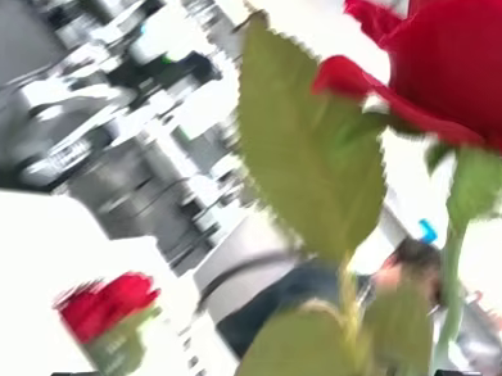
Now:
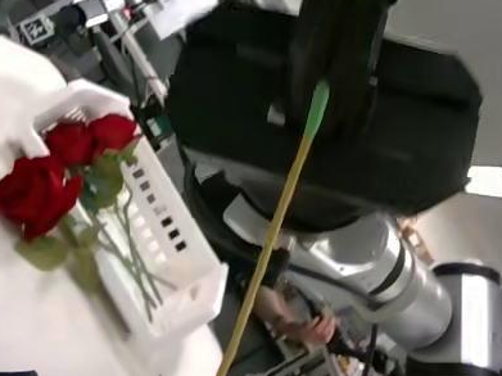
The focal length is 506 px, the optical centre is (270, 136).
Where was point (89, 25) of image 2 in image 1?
[117, 142]
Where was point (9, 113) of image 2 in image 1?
[15, 292]
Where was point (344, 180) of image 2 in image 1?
out of view
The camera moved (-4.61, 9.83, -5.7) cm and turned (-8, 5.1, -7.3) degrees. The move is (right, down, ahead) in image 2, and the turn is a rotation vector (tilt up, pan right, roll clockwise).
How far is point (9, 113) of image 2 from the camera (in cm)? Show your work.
In image 1: (15, 292)
Lens distortion: small
Without the rotation = (15, 292) rotated by (8, -5.1, 7.3) degrees = (-50, 187)
Shift in y = 187 - 113 = 74 px
Pixels from centre = 187 - 136 = 51 px
Depth = (focal length * move down - pixels from centre * move ahead) / shift = (506 * 9.83 - 51 * (-5.7)) / 74 = (4973.98 - (-290.7)) / 74 = 5264.68 / 74 = 71.1 cm
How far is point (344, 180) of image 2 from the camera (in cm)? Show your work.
In image 1: out of view, so can't triangulate
Depth by eye ≈ 18.4 cm
